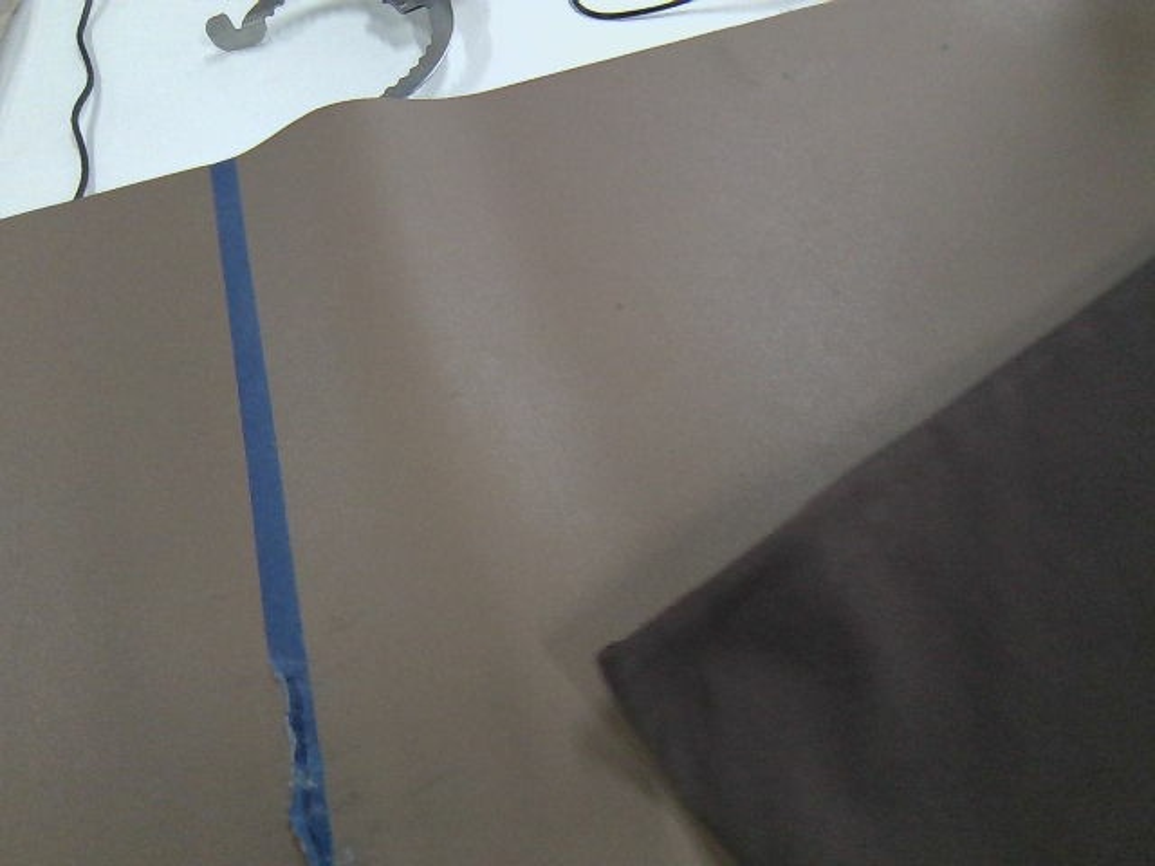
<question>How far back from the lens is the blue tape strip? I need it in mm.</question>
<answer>approximately 210 mm</answer>
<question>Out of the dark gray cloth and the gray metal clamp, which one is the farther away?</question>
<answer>the gray metal clamp</answer>
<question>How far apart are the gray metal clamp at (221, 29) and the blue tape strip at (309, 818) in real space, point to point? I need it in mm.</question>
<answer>approximately 475 mm</answer>
